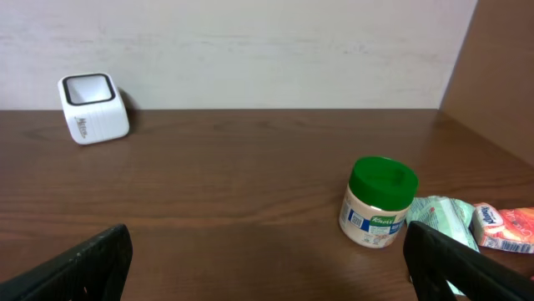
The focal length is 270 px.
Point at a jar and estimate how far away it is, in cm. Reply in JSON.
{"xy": [382, 182], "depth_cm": 26.4}
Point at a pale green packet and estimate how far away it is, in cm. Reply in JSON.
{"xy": [442, 212], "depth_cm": 30.0}
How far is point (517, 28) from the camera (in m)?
0.483
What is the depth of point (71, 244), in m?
0.287
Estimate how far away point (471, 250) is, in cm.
7.3
